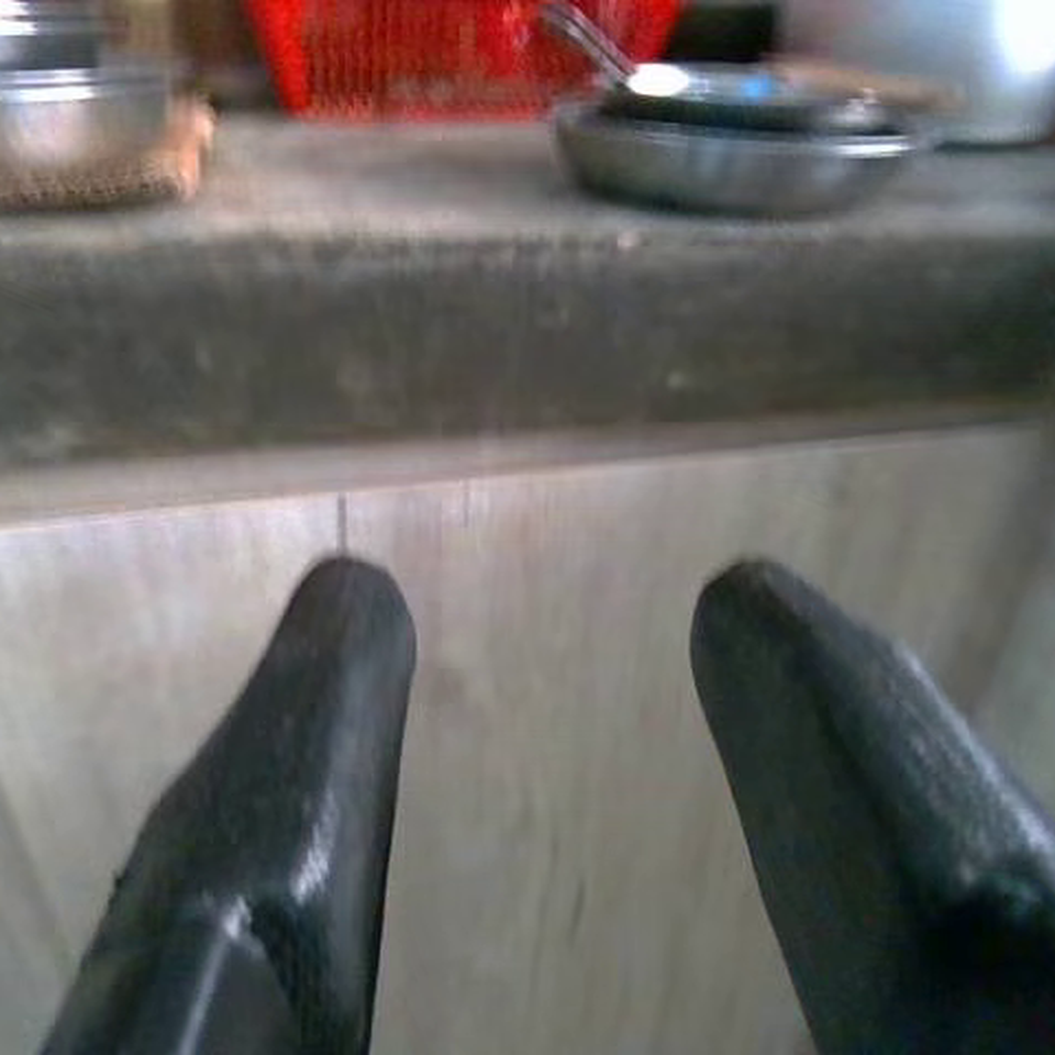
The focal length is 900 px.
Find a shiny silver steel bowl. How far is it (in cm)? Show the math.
Position in the image: (680, 165)
Edges: (560, 149), (889, 179)
Size in the image = √((889 - 560)² + (179 - 149)²) = 330 px
Actual size ≈ 13.6 cm
Depth = focal length × actual size / size in the image = 900 × 13.6 / 330 = 37.1 cm
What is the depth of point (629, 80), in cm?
40.9
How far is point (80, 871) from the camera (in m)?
0.419
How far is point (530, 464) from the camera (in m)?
0.362
